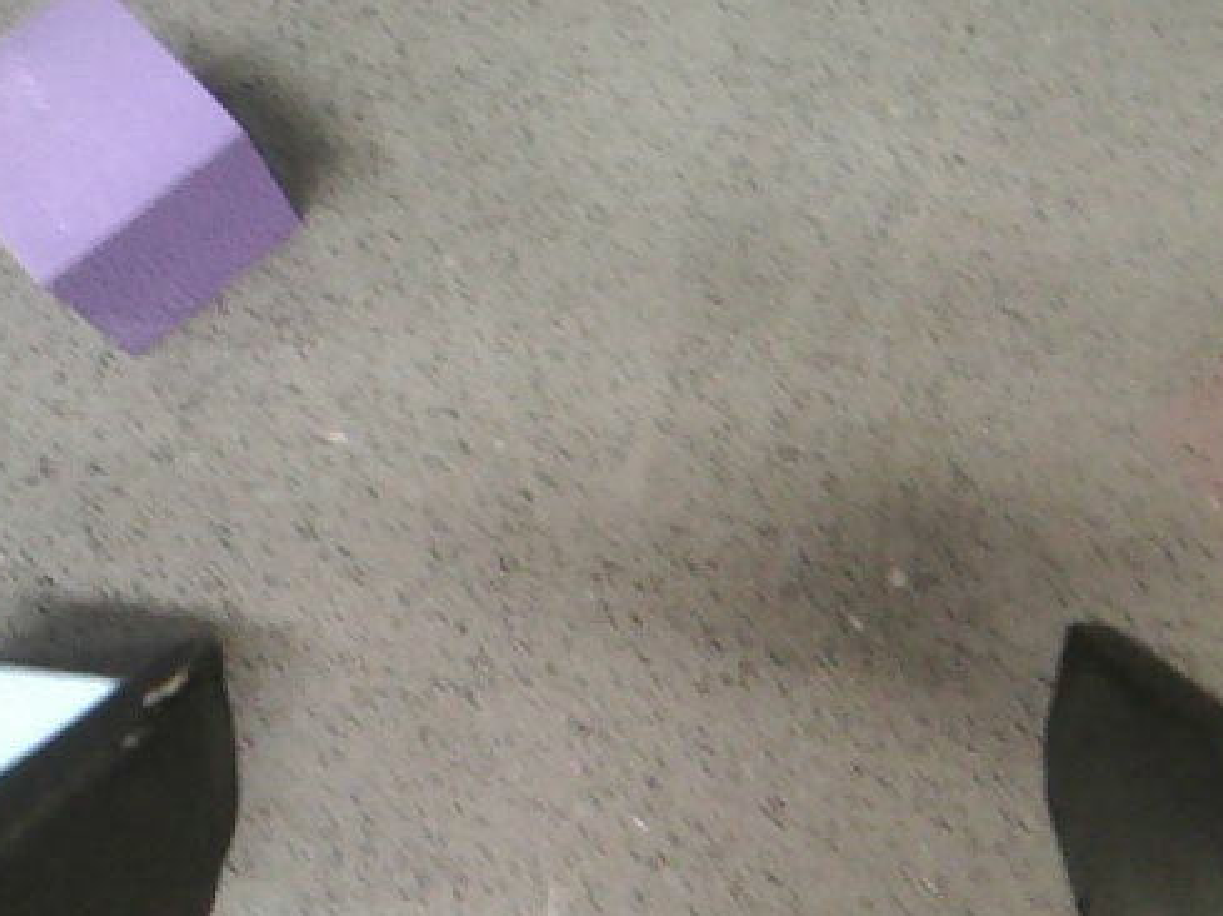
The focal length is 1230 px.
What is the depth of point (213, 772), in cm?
10.9
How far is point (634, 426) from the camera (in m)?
0.346
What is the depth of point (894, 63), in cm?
38.0
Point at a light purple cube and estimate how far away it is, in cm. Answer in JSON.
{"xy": [81, 141], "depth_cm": 29.6}
